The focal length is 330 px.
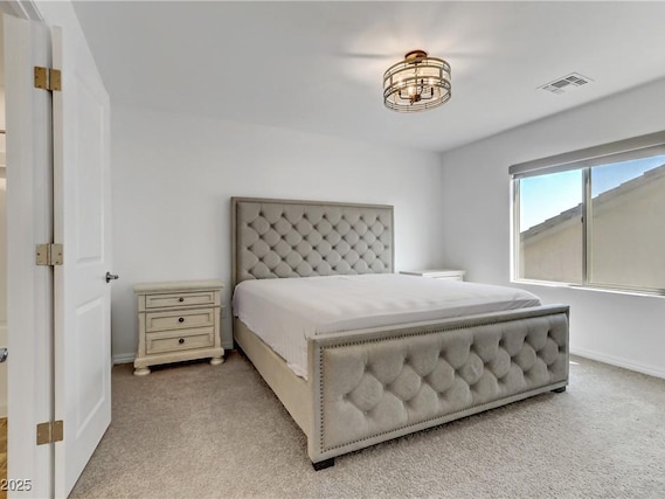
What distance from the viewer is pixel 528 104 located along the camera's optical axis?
3.12m

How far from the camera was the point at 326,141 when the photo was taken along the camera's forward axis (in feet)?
13.3

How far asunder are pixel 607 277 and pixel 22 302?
13.9 feet

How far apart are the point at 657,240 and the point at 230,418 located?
3.65 m

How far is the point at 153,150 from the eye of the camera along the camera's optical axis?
328cm

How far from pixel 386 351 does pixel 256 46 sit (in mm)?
2103

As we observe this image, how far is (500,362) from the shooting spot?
81.4 inches

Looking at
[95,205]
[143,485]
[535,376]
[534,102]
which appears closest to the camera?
[143,485]

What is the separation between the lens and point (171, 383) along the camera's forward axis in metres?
2.63

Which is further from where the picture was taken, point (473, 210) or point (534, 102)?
point (473, 210)

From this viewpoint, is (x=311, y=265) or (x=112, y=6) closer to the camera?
(x=112, y=6)

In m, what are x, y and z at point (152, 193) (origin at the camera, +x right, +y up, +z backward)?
(-1.75, 0.55, -3.27)

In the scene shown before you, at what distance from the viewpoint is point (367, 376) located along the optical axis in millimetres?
1659

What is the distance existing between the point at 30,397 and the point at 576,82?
4000 mm

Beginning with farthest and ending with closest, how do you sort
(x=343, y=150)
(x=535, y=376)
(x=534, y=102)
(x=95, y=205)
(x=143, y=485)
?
(x=343, y=150) > (x=534, y=102) > (x=535, y=376) > (x=95, y=205) > (x=143, y=485)

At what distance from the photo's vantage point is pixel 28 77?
1.35 meters

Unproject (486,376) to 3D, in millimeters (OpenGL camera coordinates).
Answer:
(956, -788, -2030)

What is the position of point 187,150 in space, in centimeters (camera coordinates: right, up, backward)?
(-147, 101, -340)

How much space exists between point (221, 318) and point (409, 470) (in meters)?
2.46

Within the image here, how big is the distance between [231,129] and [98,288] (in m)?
2.31

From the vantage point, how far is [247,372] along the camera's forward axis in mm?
2853

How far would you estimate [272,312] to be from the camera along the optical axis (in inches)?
89.2

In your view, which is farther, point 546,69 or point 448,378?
point 546,69
